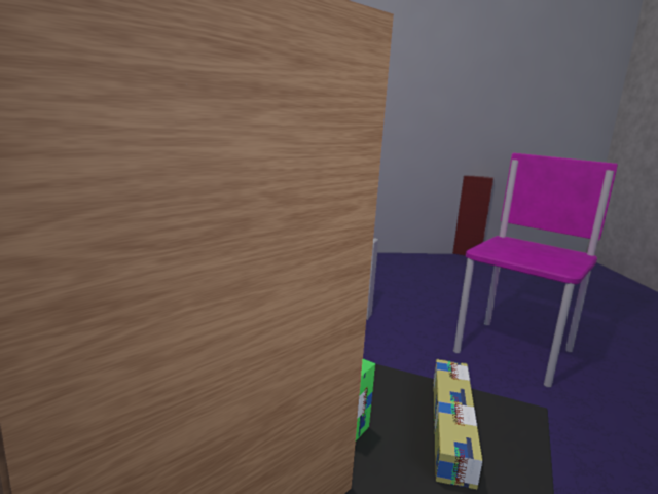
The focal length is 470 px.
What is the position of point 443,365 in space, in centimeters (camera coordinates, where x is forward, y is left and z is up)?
(67.7, -16.7, -17.3)

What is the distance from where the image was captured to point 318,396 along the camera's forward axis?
41.6 centimetres

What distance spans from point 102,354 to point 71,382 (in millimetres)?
20

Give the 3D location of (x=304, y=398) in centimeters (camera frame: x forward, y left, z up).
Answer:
(40.3, 2.1, -13.1)

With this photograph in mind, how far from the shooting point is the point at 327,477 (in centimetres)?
45.9

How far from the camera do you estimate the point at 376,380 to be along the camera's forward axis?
2.299ft

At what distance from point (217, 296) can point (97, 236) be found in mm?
90

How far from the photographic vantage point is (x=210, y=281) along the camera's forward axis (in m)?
0.302

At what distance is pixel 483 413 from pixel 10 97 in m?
0.631

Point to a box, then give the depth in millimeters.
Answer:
(455, 427), 544 millimeters

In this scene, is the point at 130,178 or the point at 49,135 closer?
the point at 49,135

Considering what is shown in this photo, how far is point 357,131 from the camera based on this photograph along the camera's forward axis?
36.9cm

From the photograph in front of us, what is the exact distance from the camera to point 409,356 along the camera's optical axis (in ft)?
6.533

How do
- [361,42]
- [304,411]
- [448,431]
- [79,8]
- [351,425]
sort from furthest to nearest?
[448,431] > [351,425] > [304,411] > [361,42] > [79,8]

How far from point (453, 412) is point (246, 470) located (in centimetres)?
29.9

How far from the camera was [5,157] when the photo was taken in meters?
0.207

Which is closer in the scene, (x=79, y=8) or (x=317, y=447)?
(x=79, y=8)

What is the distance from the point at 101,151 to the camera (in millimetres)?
235
